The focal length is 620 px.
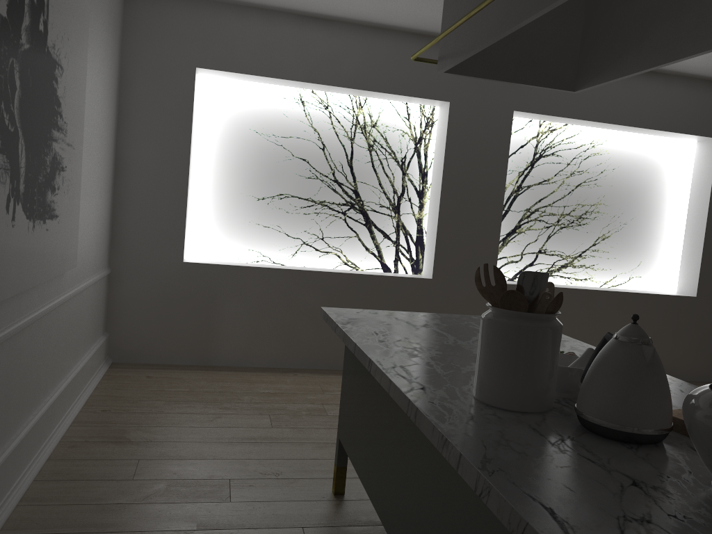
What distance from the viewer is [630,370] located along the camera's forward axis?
1146mm

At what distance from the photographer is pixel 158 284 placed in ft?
13.3

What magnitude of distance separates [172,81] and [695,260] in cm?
421

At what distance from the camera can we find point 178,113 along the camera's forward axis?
156 inches

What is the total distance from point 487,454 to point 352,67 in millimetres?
3572

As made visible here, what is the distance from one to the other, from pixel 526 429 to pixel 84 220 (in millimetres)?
2649

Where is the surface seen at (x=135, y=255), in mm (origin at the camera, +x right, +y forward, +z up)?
(-1432, 4001, 74)

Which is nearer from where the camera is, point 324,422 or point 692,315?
point 324,422

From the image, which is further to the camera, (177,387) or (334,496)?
(177,387)

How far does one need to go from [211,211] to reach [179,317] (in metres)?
0.83

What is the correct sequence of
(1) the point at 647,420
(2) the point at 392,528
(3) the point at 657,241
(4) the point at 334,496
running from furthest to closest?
1. (3) the point at 657,241
2. (4) the point at 334,496
3. (2) the point at 392,528
4. (1) the point at 647,420

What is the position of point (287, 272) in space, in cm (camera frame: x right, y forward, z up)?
(-47, 423, -4)

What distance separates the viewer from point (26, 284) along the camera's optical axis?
210cm

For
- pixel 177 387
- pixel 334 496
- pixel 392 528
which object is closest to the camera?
pixel 392 528

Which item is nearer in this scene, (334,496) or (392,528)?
(392,528)

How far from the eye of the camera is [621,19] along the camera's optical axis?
4.88 feet

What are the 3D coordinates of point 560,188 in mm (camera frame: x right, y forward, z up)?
(1670, 5047, 640)

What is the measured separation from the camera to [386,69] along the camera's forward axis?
4.23 meters

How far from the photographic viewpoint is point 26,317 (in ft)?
7.38

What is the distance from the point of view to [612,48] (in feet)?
4.96

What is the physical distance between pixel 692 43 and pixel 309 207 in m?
3.52

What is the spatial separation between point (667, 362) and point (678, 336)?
23cm

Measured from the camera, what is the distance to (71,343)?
303cm
